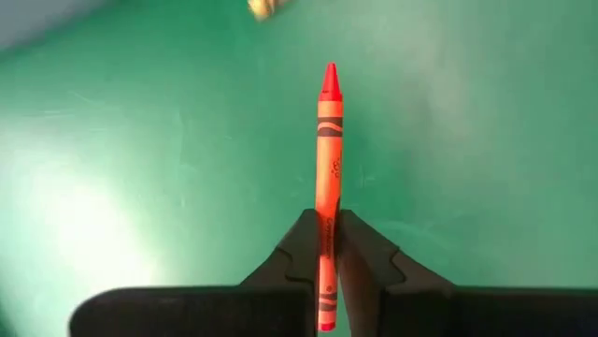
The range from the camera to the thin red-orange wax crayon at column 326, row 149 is 3.8 inches.
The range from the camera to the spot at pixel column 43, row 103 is 6.3 inches.
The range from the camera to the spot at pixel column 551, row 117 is 4.7 inches.
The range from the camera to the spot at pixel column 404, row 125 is 5.1 inches.
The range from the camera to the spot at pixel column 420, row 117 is 5.1 inches.
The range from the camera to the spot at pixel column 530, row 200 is 5.0 inches.
